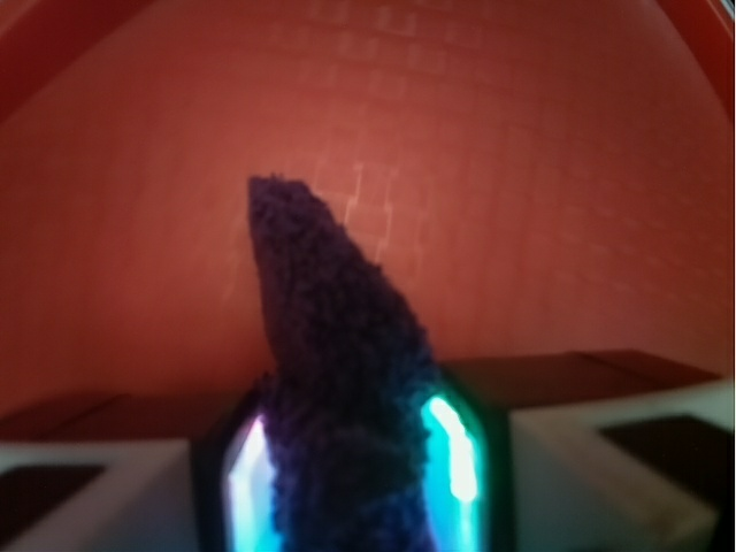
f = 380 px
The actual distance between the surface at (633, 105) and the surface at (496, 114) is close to 4 cm.
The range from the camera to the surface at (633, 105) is 9 cm.
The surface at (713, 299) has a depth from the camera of 10 cm.
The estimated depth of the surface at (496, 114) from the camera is 9 cm.
